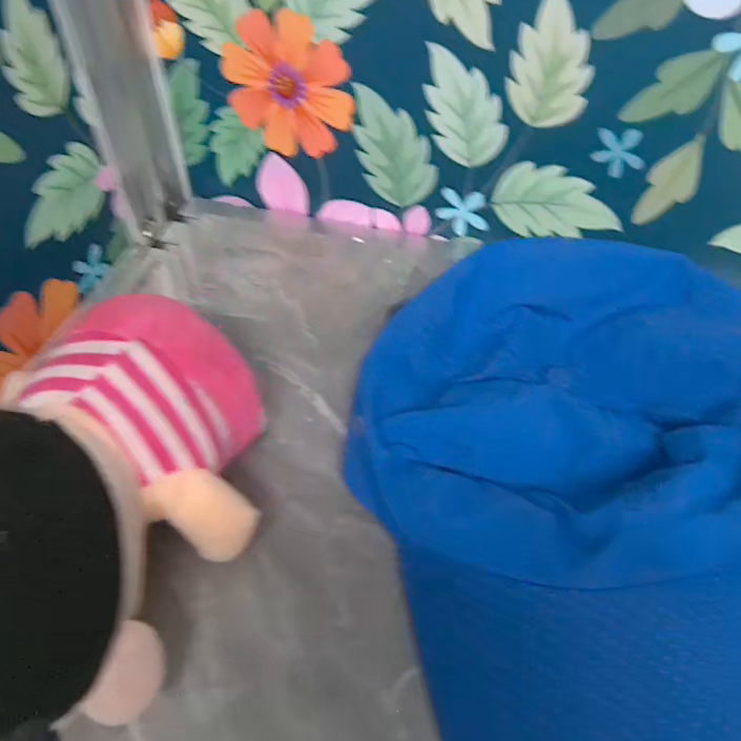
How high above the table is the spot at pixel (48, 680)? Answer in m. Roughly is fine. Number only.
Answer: 0.05
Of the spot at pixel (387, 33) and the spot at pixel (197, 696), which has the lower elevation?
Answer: spot at pixel (197, 696)
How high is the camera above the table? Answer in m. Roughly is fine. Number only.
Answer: 0.26
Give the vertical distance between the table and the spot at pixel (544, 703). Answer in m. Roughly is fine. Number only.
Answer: 0.02
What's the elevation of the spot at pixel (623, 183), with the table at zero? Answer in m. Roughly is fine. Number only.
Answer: 0.05
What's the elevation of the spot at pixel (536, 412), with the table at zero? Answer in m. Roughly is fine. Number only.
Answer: 0.04
